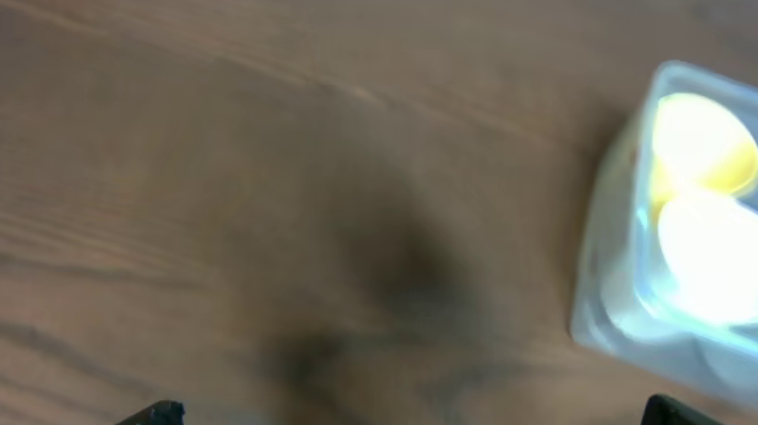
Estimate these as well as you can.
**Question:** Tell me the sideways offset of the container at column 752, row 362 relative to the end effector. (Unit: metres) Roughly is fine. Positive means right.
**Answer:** 0.19

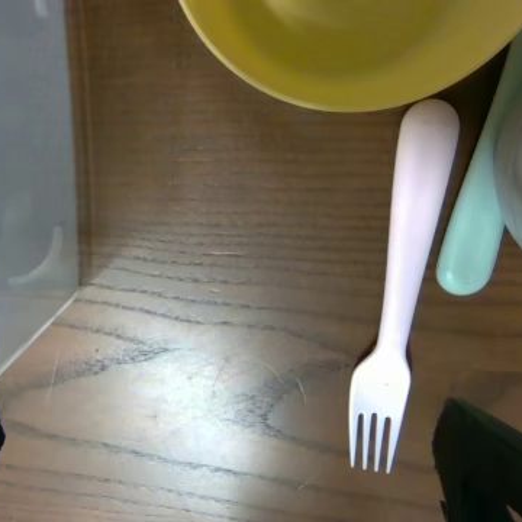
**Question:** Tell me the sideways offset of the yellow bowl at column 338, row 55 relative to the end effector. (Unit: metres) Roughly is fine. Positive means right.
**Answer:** 0.05

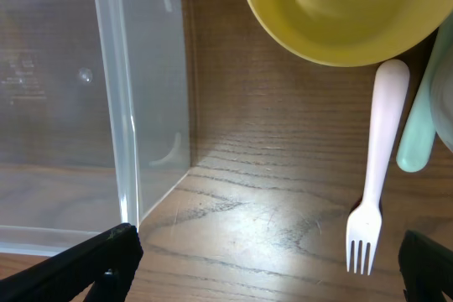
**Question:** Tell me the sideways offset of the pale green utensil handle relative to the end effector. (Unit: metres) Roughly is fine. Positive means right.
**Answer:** 0.10

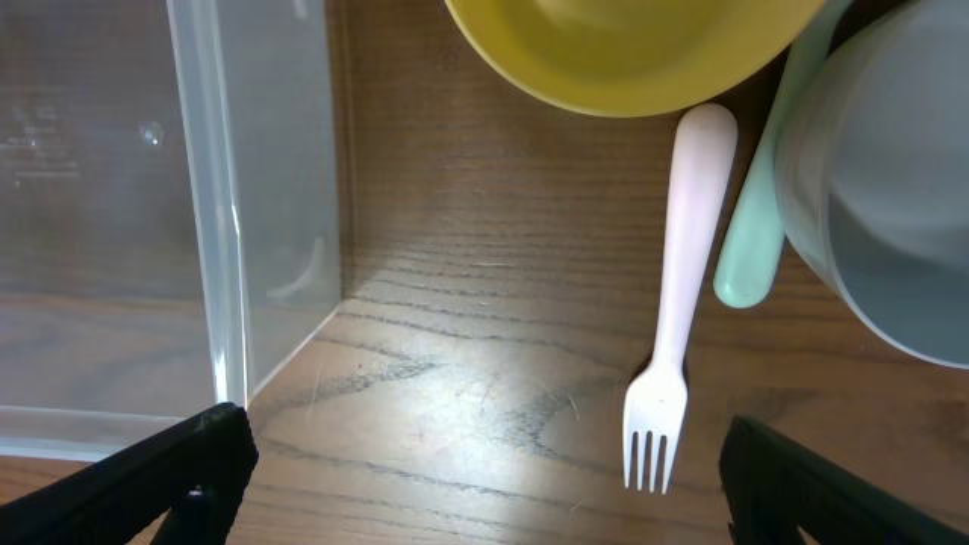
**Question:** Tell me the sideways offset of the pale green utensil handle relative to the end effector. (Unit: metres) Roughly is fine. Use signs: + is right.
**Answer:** 0.10

